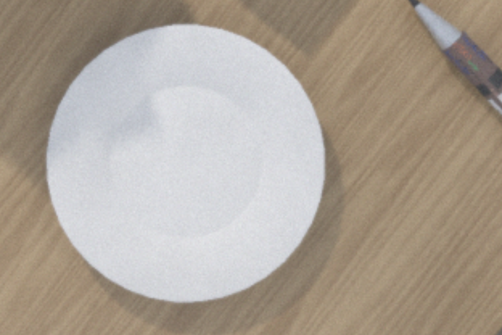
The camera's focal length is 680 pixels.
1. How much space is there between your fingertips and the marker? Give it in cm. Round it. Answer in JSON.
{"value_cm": 34}
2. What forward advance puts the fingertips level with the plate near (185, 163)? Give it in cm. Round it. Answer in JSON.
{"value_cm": 27}
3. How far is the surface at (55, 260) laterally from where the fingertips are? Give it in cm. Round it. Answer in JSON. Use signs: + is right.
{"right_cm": -8}
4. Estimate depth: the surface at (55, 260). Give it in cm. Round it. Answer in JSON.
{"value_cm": 40}
